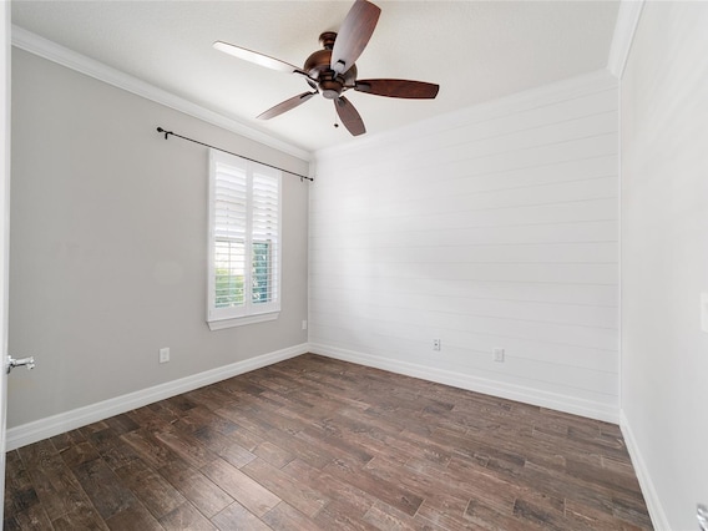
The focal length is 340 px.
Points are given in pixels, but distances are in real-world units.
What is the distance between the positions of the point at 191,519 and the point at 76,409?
1481 mm

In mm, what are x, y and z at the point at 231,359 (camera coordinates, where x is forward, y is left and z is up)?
(3552, 1278, -980)

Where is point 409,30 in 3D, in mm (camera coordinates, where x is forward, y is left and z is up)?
(2191, -361, 1526)

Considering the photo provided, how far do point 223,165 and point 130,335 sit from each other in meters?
1.79

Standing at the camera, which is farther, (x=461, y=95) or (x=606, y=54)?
(x=461, y=95)

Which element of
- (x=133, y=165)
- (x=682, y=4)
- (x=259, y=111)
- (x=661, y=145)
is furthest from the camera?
(x=259, y=111)

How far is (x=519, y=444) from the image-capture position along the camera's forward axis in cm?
229

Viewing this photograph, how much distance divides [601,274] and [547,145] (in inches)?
45.2

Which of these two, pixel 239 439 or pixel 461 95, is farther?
pixel 461 95

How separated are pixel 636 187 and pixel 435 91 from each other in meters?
1.37

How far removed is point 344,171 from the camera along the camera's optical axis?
4.18 meters

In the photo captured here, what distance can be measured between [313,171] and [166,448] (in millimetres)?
3392

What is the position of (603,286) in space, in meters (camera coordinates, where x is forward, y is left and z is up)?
(2.60, -1.94, -0.16)

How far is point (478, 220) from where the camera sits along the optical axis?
318cm

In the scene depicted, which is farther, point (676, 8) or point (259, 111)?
point (259, 111)

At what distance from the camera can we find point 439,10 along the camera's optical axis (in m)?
2.02

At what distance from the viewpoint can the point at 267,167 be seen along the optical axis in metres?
3.90

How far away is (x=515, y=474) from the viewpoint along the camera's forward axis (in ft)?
6.47

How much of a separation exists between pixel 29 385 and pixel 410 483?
100 inches

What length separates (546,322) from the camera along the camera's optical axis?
283cm

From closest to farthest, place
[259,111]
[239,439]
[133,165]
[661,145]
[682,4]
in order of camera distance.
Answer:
[682,4] < [661,145] < [239,439] < [133,165] < [259,111]

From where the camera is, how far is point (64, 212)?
2.44m

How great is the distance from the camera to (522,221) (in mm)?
2942
